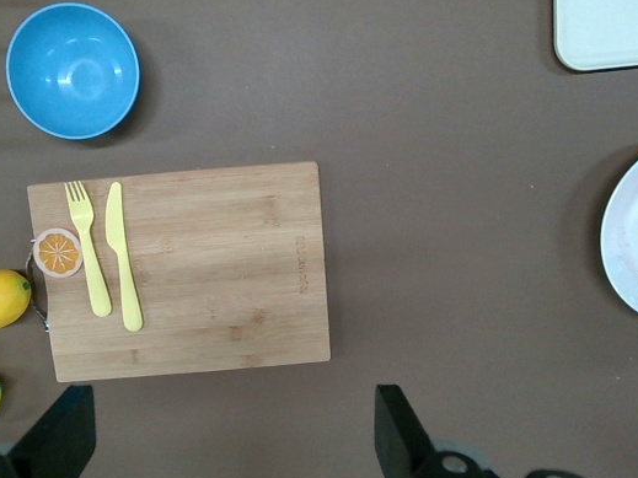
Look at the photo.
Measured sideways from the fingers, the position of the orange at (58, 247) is 23 centimetres left.
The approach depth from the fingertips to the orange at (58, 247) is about 38 centimetres.
